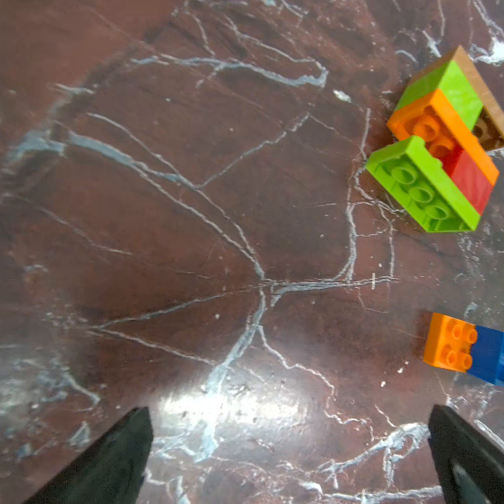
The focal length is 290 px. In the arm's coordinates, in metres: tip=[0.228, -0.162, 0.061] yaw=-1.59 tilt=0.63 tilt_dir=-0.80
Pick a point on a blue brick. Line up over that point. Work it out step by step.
Blue brick: pixel (502, 352)
Going straight down, the gripper lands at: (241, 364)
Offset right in the picture ≈ 0.160 m
Offset up in the picture ≈ -0.010 m (measured parallel to the ground, though from here the point appears above the landing spot)
Picture right, in the arm's axes = (cos(yaw), sin(yaw)) = (cos(-1.59), sin(-1.59)) = (-0.019, -1.000)
Picture up, in the arm's axes = (-sin(yaw), cos(yaw)) = (1.000, -0.019)
Move = offset right * picture right + offset up * picture up = 0.160 * (-0.019, -1.000) + (-0.010) * (1.000, -0.019) = (-0.013, -0.160) m
New position = tip + move = (0.228, -0.162) + (-0.013, -0.160) = (0.215, -0.322) m
Distance to move = sqrt((-0.013)^2 + (-0.160)^2) = 0.161 m
Lined up already (within 0.02 m)? 0.161 >= 0.02, so no
